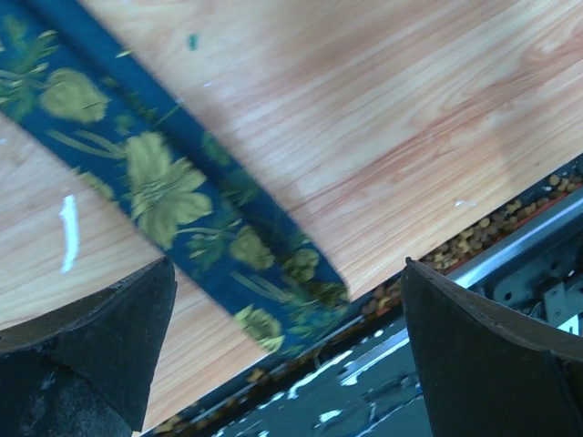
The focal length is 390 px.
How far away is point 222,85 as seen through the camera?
169 millimetres

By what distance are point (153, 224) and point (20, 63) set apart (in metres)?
0.071

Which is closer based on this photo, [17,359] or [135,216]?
[17,359]

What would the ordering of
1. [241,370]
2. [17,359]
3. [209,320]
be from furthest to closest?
[241,370] → [209,320] → [17,359]

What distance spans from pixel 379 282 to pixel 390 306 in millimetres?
36

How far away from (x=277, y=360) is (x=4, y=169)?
6.50 inches

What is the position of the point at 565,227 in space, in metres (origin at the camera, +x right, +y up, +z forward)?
(0.182, -0.006, 0.260)

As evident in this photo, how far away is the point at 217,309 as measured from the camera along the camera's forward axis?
198 millimetres

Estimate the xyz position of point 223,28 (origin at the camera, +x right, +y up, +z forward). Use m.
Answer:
(-0.028, 0.078, 0.162)

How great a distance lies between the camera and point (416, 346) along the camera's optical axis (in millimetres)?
130

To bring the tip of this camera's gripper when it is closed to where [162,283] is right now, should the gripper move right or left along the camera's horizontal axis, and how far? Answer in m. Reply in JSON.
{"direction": "left", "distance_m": 0.042}

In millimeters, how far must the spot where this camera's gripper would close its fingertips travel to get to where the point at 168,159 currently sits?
62

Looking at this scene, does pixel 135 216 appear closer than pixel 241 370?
Yes

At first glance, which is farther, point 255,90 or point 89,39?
point 255,90

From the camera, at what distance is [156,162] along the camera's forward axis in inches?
5.99

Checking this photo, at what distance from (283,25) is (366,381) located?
0.684ft

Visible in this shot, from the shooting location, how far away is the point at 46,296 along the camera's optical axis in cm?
17.0

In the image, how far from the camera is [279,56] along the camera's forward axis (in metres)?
0.173

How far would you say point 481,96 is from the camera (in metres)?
0.213

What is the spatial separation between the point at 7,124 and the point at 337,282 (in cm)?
15.4

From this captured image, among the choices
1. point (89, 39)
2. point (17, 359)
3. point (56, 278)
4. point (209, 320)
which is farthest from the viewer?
point (209, 320)

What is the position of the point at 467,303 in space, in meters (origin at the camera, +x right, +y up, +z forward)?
(0.045, -0.022, 0.101)

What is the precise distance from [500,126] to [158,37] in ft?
0.607

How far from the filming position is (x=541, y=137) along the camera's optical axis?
235 millimetres

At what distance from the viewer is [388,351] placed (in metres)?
0.246

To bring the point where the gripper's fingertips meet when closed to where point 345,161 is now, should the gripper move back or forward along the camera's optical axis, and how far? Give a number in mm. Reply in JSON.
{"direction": "forward", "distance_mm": 49}

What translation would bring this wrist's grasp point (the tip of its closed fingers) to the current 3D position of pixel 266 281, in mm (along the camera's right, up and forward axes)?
(-9, -8, 15)
